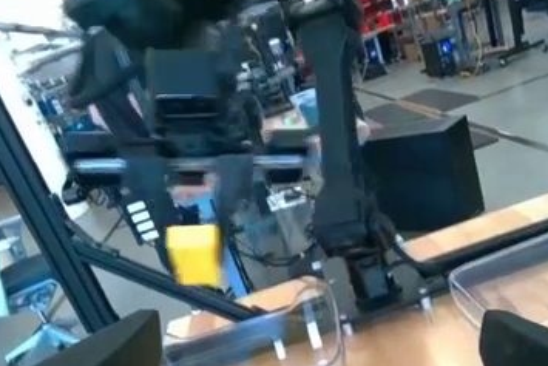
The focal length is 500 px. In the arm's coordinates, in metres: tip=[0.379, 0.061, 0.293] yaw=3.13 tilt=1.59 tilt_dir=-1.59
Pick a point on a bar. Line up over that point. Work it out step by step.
Bar: pixel (195, 255)
Going straight down, the gripper lands: below the picture
Offset right in the picture ≈ -0.081 m
Offset up in the picture ≈ 0.216 m
Picture right, in the arm's axes = (cos(yaw), sin(yaw)) = (cos(3.13), sin(3.13)) = (-1.000, 0.012)
Picture up, in the arm's axes = (-sin(yaw), cos(yaw)) = (-0.012, -1.000)
Move = offset right × picture right + offset up × picture up = -0.081 × (-1.000, 0.012) + 0.216 × (-0.012, -1.000) = (0.078, -0.217) m
Target = tip + move = (0.379, 0.061) + (0.078, -0.217) = (0.457, -0.156) m
Distance to move = √(0.078² + (-0.217)²) = 0.231 m
Already lined up (within 0.02 m)? 0.231 ≥ 0.02, so no
